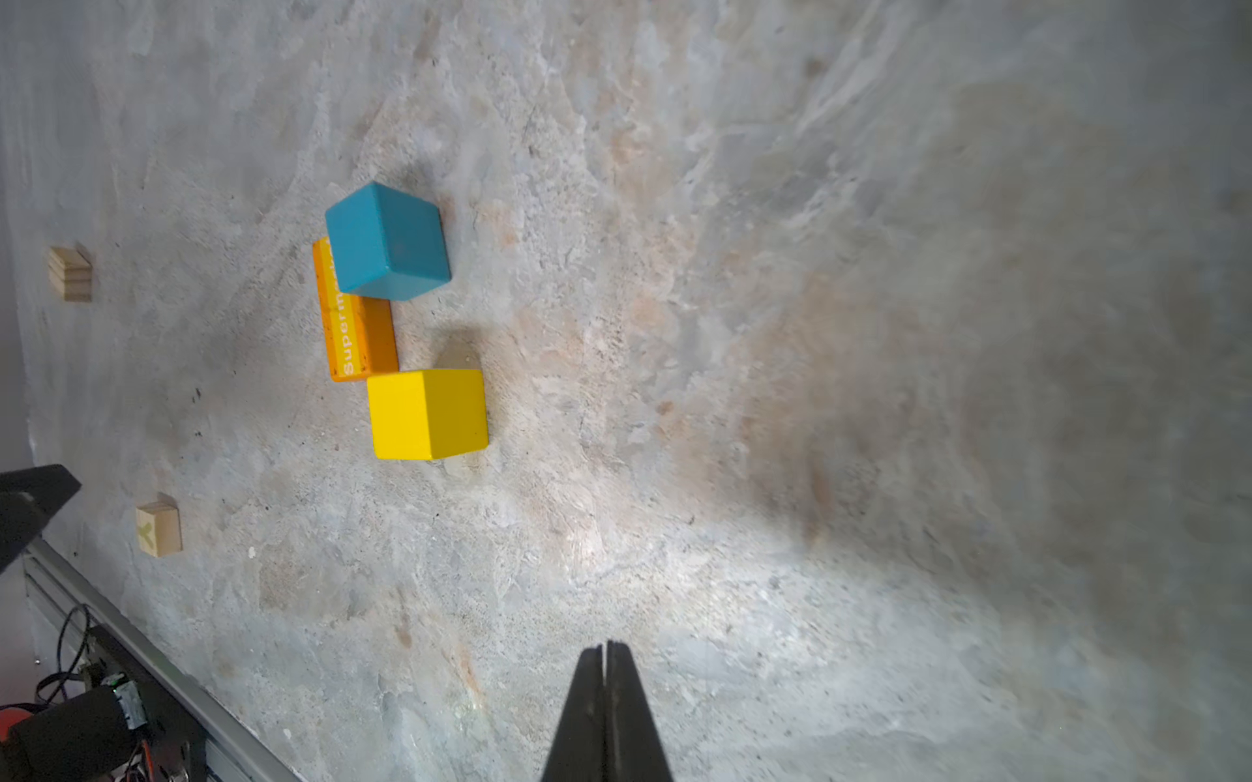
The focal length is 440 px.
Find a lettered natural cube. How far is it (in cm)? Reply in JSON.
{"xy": [158, 528], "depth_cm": 30.8}
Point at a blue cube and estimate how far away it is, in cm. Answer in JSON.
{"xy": [388, 251], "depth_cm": 15.3}
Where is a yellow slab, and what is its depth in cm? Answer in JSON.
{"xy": [428, 408], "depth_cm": 15.3}
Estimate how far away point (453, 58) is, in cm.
16.6
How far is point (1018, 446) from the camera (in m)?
0.10
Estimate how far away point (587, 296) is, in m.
0.15
